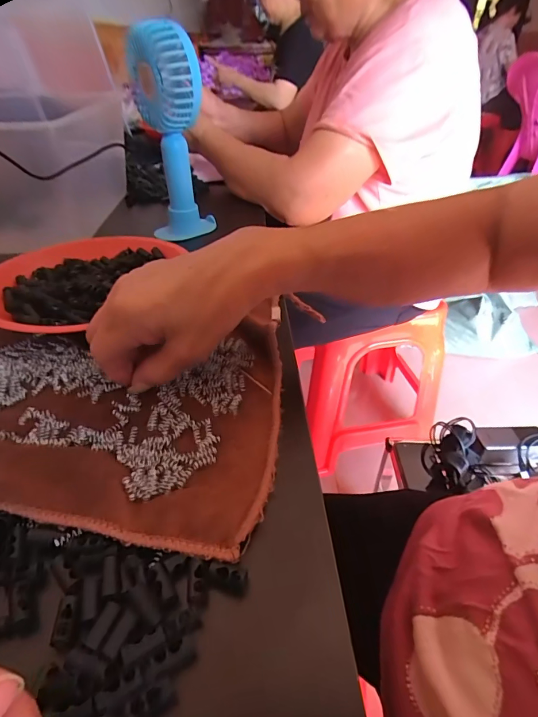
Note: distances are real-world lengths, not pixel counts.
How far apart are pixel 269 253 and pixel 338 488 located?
0.907 m

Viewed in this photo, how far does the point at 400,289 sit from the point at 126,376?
8.63 inches

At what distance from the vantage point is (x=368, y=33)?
681mm

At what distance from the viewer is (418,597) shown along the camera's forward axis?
0.295 m

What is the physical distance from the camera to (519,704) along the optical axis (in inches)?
8.19

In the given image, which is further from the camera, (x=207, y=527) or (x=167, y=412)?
(x=167, y=412)

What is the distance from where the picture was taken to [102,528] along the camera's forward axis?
0.198 meters

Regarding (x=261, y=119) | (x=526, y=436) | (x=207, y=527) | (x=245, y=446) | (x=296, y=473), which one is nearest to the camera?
(x=207, y=527)

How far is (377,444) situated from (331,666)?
2.533 feet

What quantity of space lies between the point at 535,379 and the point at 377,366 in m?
0.680

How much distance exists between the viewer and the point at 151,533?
7.84 inches

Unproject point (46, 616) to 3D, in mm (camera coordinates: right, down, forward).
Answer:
(-106, 123, 190)

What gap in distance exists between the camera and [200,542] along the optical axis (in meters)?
0.197

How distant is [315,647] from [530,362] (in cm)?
157.9

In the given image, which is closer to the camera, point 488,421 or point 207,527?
point 207,527

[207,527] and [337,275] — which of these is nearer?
[207,527]

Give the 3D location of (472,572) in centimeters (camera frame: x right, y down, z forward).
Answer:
(13.8, 14.5, 27.1)

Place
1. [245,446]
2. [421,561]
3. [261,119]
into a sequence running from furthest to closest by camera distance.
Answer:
1. [261,119]
2. [421,561]
3. [245,446]

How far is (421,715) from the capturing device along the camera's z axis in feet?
0.820

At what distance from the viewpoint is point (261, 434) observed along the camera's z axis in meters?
0.262

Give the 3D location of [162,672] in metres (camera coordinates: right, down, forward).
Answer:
(-0.042, 0.126, 0.160)

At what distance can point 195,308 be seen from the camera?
24.3 centimetres

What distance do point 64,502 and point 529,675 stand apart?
26.2 cm
